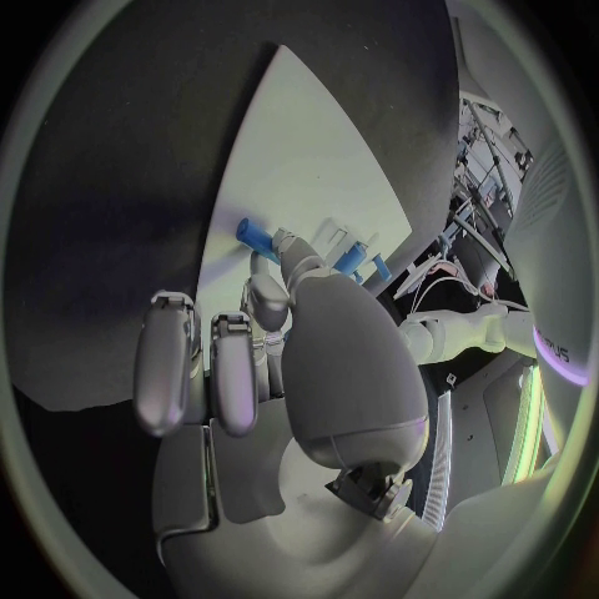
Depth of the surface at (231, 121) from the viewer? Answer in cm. 6.6 cm.
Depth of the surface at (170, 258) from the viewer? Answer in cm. 10.5 cm.
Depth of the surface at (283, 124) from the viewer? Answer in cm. 7.5 cm.
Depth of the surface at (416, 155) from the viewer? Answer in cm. 14.5 cm.
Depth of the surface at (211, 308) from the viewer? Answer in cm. 17.0 cm.
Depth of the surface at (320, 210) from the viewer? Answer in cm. 14.4 cm.
